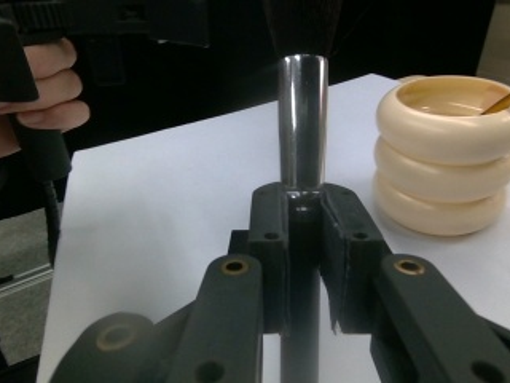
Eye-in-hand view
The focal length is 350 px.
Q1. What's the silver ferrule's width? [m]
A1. 0.011 m

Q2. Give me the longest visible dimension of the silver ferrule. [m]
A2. 0.031 m

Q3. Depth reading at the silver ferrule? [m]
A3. 0.080 m

